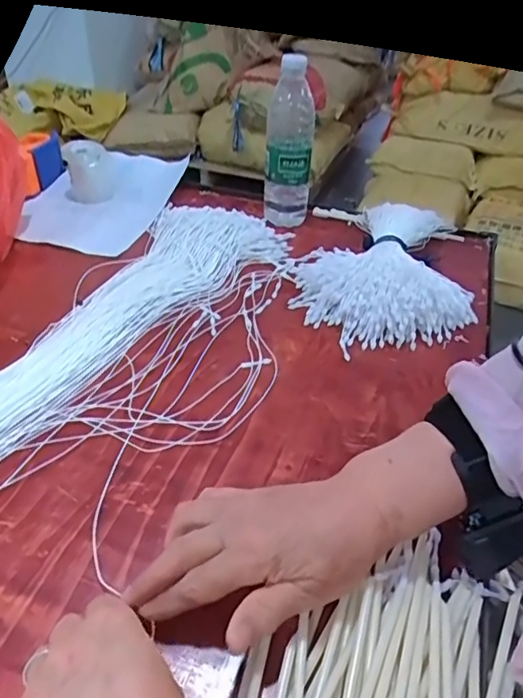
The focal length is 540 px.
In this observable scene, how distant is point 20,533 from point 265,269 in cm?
41.5

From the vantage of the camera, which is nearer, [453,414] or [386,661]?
[386,661]

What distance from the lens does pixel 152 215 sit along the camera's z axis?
77.9 cm

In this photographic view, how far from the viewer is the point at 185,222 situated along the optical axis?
739mm

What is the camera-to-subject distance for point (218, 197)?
2.864ft

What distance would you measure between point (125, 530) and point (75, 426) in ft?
0.38

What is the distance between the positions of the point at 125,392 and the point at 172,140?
97.25 inches

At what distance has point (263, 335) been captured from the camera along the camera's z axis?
576 millimetres

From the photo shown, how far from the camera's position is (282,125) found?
0.74 m

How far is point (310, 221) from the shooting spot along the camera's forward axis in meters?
0.81

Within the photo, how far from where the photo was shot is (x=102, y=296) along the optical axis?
1.988ft

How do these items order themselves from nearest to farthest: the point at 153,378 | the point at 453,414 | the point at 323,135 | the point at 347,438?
the point at 453,414 → the point at 347,438 → the point at 153,378 → the point at 323,135

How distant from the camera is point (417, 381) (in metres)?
0.53

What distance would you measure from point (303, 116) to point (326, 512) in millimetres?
566

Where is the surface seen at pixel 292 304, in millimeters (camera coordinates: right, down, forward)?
(36, -52, 628)

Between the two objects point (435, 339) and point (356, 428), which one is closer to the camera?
point (356, 428)

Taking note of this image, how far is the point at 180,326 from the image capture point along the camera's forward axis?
1.941ft

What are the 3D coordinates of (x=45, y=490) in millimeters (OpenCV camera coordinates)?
(-167, 109, 421)

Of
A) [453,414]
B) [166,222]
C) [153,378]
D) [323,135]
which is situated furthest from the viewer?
[323,135]

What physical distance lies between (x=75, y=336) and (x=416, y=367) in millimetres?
348

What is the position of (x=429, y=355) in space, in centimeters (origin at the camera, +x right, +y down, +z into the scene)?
(17.4, 0.7, 56.5)

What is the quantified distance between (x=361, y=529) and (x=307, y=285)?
14.22 inches
